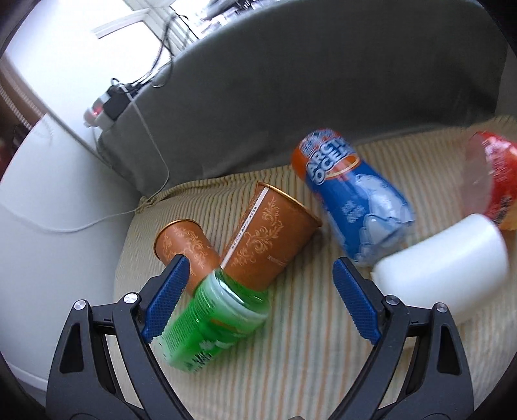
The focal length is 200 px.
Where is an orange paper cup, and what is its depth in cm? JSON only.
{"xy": [277, 225], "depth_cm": 15.7}
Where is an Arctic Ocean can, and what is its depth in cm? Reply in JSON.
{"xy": [370, 217], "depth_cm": 11.7}
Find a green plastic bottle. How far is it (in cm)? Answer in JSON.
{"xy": [223, 312], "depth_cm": 13.7}
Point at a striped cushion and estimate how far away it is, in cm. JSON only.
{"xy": [299, 365], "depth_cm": 13.6}
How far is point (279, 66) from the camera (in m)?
0.195
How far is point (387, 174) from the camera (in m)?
0.189
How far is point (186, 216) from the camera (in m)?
0.328
